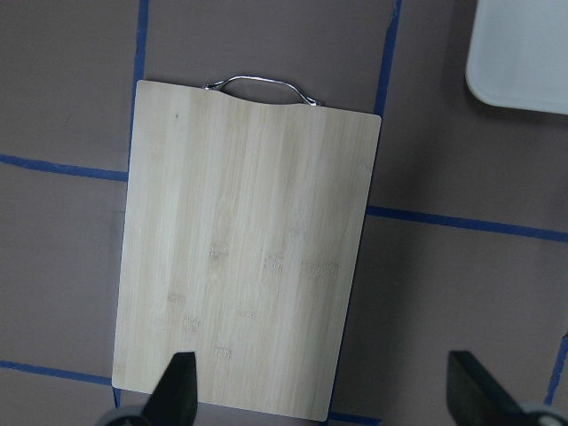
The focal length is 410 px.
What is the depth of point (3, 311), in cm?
45.6
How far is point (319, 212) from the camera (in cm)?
41.2
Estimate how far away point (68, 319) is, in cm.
45.4
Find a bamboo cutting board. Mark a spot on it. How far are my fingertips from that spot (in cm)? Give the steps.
Where the fingertips would meet: at (318, 361), depth ≈ 16.0 cm
Bamboo cutting board: at (247, 200), depth ≈ 41.1 cm
Ahead = object depth − fingertip depth = 41.1 − 16.0 = 25.1 cm
Right of the fingertips ≈ -5.3 cm
Down from the fingertips ≈ -7.1 cm
Straight-line distance = √(ahead² + right² + down²) = √(25.1² + (-5.3)² + (-7.1)²) = 26.6 cm
